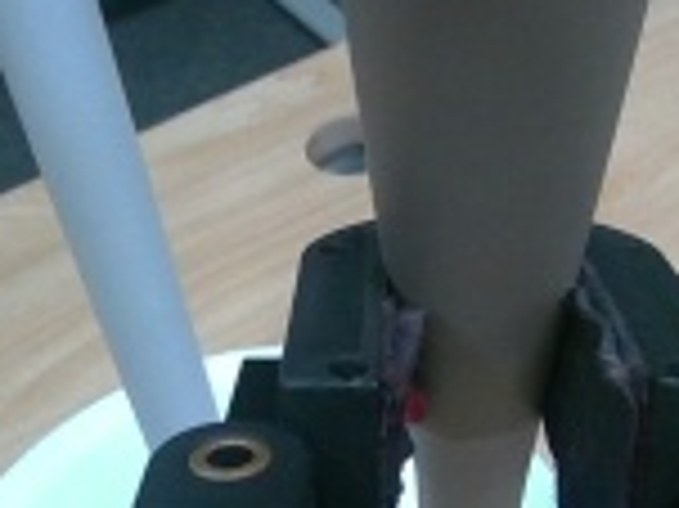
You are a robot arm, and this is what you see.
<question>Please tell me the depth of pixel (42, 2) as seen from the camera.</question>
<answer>18.1 cm</answer>
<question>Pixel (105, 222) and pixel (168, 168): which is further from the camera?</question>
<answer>pixel (168, 168)</answer>
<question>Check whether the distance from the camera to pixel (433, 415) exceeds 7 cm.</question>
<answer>yep</answer>
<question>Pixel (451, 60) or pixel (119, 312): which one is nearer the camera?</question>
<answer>pixel (451, 60)</answer>
